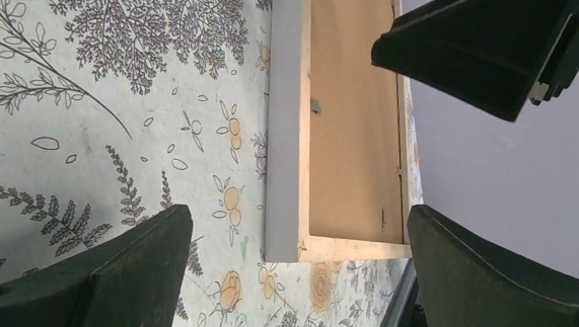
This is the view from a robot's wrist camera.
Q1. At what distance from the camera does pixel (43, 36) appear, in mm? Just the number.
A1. 131

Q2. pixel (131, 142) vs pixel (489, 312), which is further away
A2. pixel (131, 142)

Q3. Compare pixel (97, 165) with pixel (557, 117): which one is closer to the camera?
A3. pixel (97, 165)

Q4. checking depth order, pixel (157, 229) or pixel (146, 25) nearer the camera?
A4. pixel (157, 229)

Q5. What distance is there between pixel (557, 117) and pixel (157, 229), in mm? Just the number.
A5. 768

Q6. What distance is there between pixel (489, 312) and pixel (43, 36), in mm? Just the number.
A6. 139

